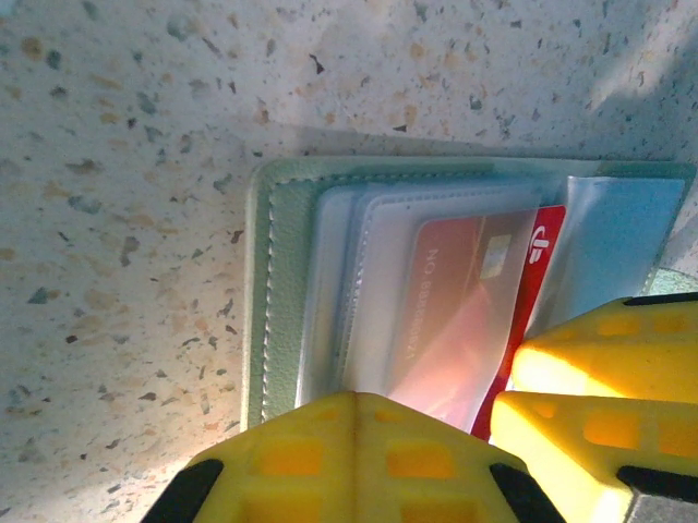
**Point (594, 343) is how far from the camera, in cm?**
Maybe 11.6 cm.

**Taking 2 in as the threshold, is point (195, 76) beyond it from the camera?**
Yep.

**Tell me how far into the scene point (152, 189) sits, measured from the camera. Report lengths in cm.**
Its depth is about 6.5 cm.

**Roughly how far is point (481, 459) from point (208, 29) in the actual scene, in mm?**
That's roughly 75 mm.

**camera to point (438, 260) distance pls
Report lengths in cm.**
8.9 cm.

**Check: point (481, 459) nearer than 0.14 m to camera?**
Yep.

